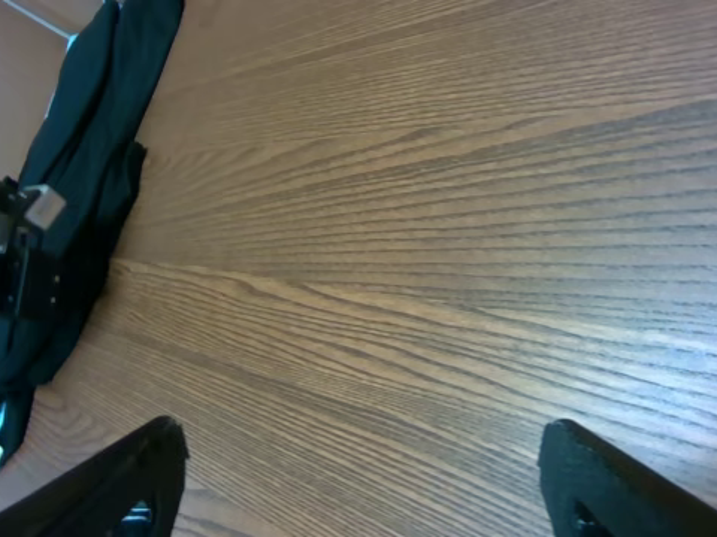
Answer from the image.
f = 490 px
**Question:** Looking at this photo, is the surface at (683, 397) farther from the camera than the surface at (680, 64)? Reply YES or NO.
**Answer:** NO

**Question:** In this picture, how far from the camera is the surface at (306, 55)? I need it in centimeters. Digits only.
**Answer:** 44

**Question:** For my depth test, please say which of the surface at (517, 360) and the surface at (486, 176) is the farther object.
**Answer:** surface at (486, 176)

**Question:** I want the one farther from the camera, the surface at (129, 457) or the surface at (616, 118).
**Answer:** surface at (616, 118)

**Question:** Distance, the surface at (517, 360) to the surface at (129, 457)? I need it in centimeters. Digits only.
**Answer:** 22

